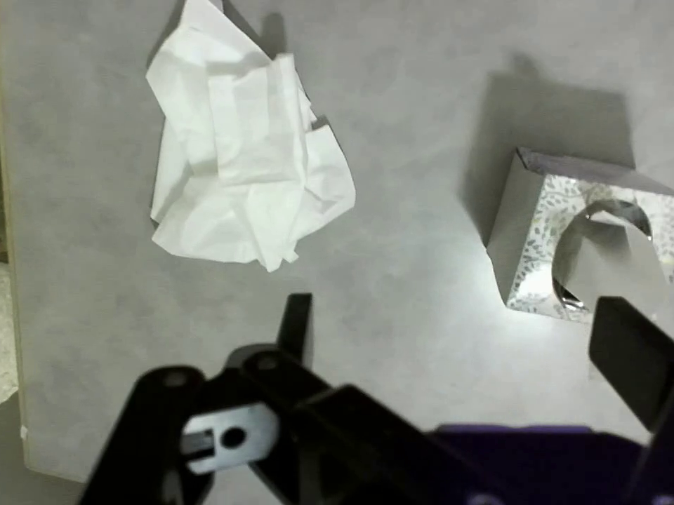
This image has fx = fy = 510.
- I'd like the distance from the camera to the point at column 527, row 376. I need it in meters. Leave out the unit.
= 0.572
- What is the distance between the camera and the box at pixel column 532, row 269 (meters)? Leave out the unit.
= 0.395
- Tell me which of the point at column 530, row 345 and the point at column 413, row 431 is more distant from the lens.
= point at column 530, row 345
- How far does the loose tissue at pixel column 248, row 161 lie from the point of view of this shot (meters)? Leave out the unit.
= 0.501
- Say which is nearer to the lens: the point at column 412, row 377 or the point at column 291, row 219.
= point at column 291, row 219
